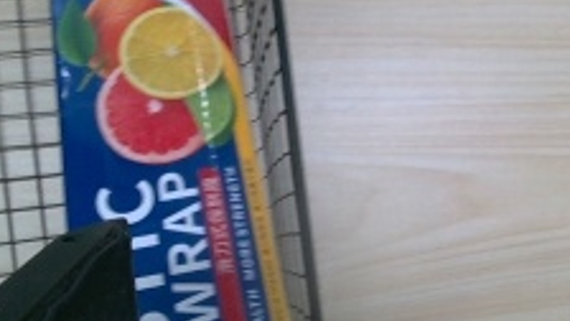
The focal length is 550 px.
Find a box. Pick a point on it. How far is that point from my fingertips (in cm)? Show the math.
Where the fingertips would meet: pixel (350, 248), depth: about 11.4 cm
Box: pixel (174, 161), depth: about 14.4 cm
Forward = object depth - fingertip depth = 14.4 - 11.4 = 3.0 cm
Right of the fingertips: about -4.3 cm
Down from the fingertips: about -2.1 cm
Total distance = sqrt(forward^2 + right^2 + down^2) = sqrt(3.0^2 + (-4.3)^2 + (-2.1)^2) = 5.6 cm
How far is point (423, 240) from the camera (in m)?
0.261
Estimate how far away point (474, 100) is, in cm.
27.0
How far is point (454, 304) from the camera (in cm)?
26.2
